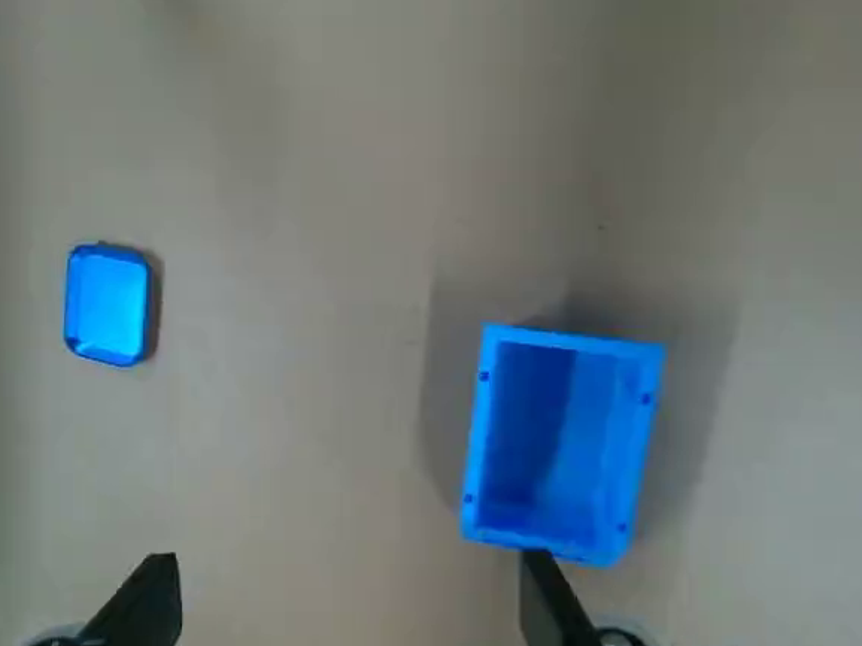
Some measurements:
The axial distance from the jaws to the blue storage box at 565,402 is 29.5cm.
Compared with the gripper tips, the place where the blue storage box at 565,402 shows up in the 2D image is higher.
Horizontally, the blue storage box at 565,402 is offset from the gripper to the right.
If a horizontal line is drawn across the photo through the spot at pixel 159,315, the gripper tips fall below it.
